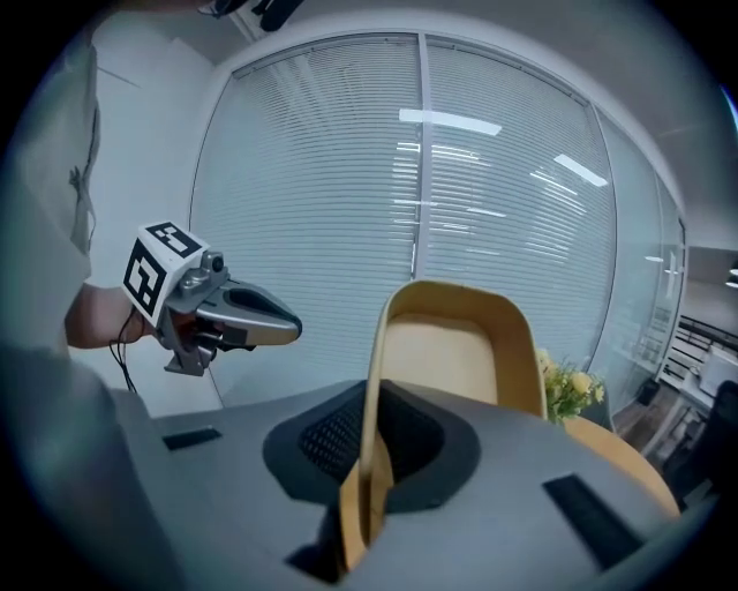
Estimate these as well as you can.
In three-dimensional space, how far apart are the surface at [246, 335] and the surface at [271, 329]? 1.0 inches.
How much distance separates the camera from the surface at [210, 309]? 5.1 inches.
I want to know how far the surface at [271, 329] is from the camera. 6.1 inches.
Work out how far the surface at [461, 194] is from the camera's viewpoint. 19.6 inches.
